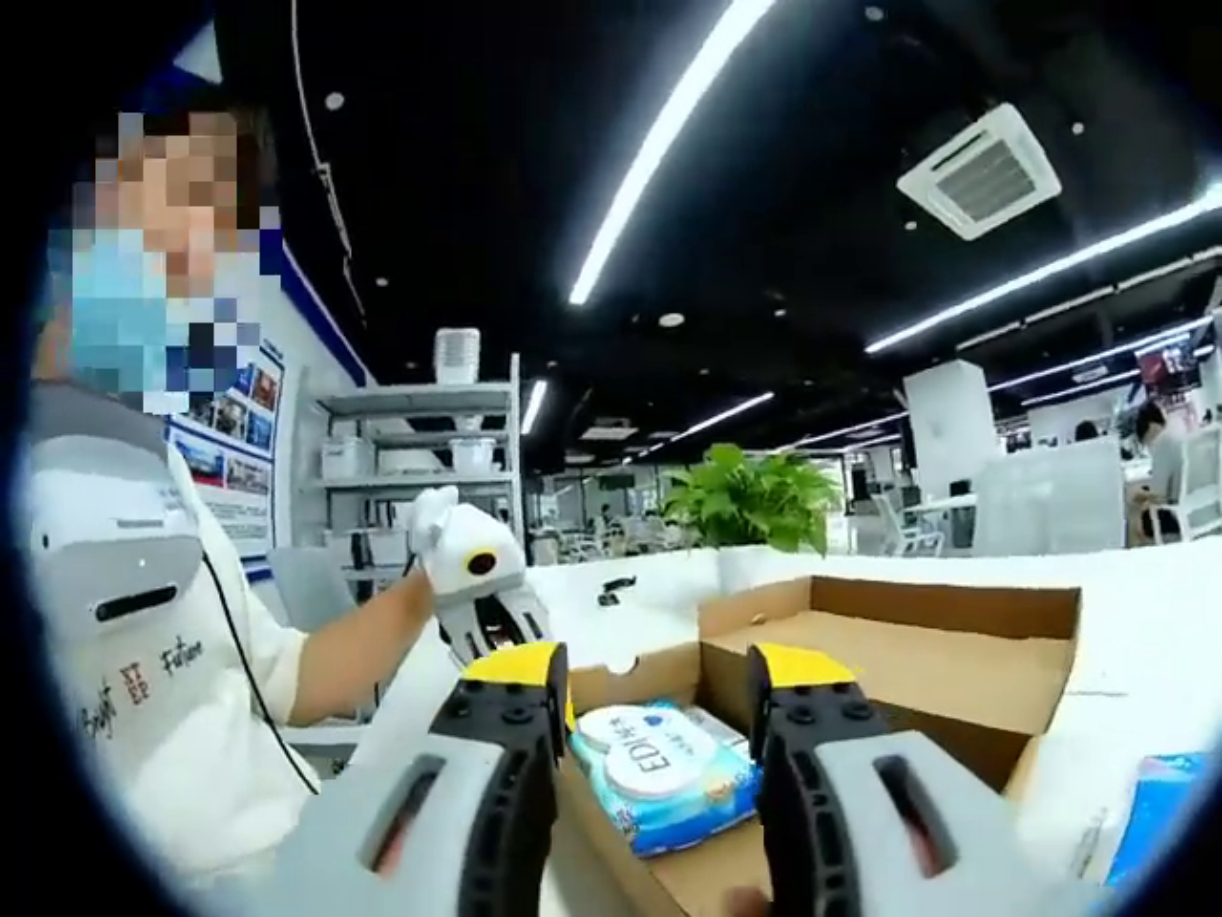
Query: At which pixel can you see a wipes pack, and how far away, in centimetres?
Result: (659, 768), 18.4 centimetres
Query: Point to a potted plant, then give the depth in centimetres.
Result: (755, 501), 73.5 centimetres
